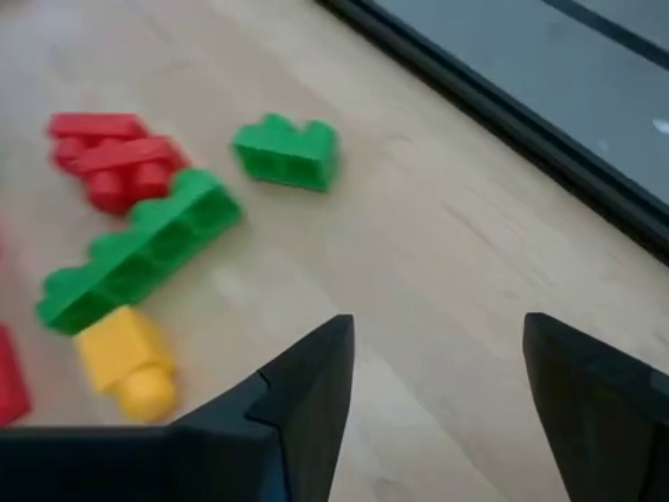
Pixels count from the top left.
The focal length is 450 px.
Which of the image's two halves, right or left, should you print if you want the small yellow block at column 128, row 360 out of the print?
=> Right
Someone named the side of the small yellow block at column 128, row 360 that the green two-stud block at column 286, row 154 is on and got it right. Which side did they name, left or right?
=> Right
